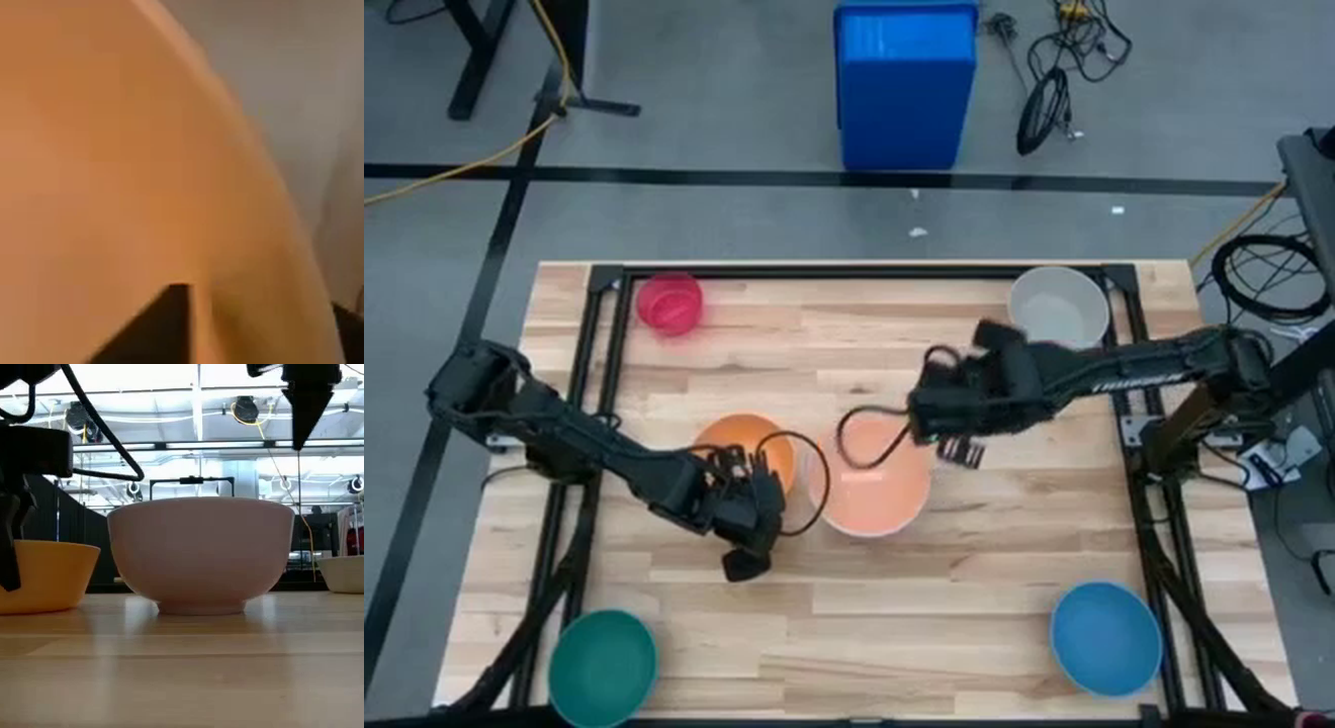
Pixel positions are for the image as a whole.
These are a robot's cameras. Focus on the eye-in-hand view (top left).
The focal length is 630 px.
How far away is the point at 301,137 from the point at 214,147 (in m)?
0.052

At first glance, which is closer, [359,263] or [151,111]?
[151,111]

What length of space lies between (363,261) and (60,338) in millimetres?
65

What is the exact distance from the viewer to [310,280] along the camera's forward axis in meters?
0.077

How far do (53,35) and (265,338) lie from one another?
2.25 inches

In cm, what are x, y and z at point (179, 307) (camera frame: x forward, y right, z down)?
(9.5, 0.0, 1.9)

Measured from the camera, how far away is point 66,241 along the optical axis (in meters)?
0.125

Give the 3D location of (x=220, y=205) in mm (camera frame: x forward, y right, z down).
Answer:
(90, 6, 3)

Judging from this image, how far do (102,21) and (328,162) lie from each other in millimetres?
63

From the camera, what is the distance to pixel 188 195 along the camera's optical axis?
99 millimetres

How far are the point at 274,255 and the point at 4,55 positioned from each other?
6.2 cm

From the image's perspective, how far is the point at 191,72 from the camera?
0.263ft

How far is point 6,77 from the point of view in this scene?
0.116m

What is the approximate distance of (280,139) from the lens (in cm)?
13.3

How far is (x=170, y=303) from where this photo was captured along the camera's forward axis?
0.315ft

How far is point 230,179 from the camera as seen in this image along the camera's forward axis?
3.36 inches

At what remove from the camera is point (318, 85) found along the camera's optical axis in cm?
13.3

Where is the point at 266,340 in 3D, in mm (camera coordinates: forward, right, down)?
(89, 12, 23)

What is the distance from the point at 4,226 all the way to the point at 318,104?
0.230 ft

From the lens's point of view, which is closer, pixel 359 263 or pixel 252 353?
pixel 252 353

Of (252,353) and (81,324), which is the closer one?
(252,353)
